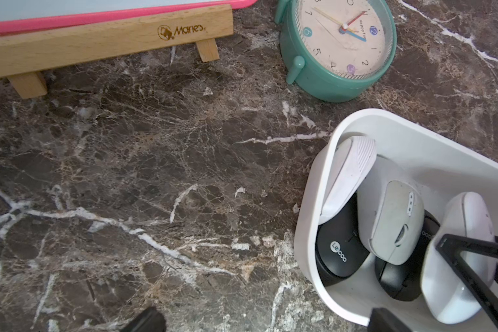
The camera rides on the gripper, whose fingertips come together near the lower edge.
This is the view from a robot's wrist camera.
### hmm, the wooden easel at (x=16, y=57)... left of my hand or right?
Left

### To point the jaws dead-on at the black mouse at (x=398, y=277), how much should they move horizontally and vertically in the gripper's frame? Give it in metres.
0.133m right, 0.081m down

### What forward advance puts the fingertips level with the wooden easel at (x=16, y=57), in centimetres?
10.5cm

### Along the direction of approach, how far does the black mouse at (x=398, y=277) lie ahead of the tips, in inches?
3.9in

